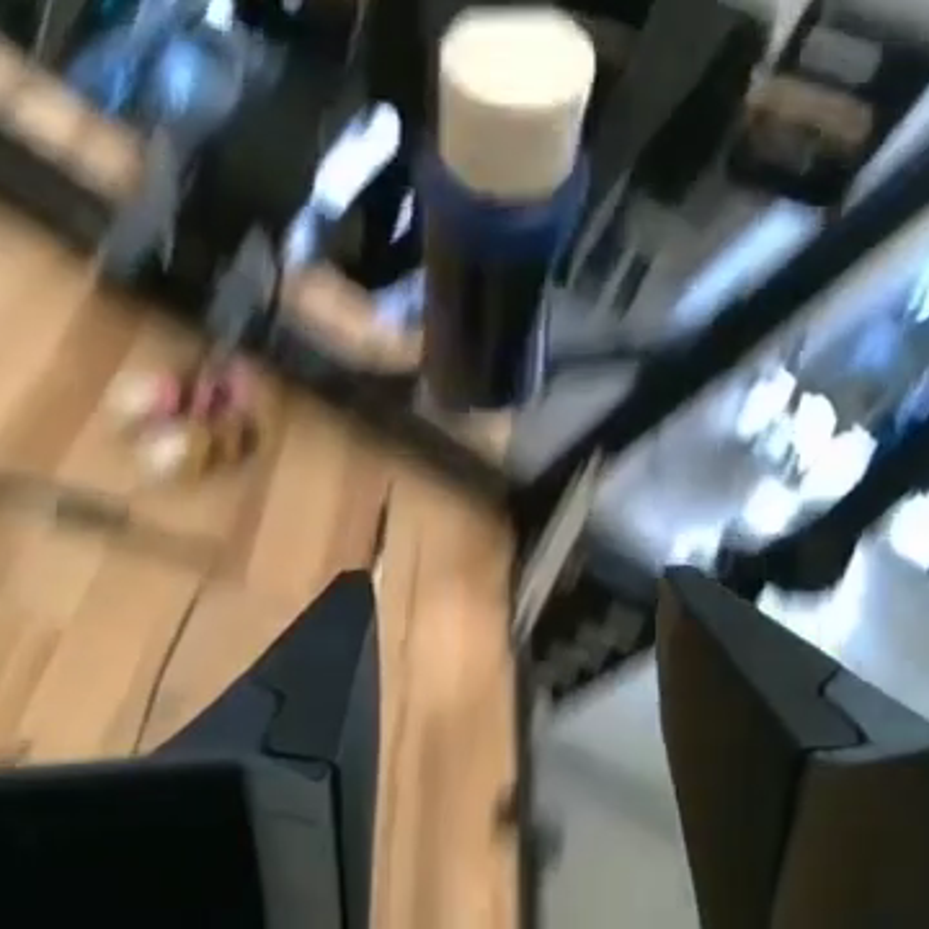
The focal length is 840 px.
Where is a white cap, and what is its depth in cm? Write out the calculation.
Position in the image: (517, 50)
Endpoints: (439, 103), (587, 103)
Apparent span = 587 - 439 = 148 px
True span ~ 2.4 cm
Distance from the camera = focal length * true span / apparent span = 840 * 2.4 / 148 = 13.6 cm
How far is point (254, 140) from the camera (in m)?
0.561
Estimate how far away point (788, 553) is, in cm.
78.5
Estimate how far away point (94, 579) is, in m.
0.469
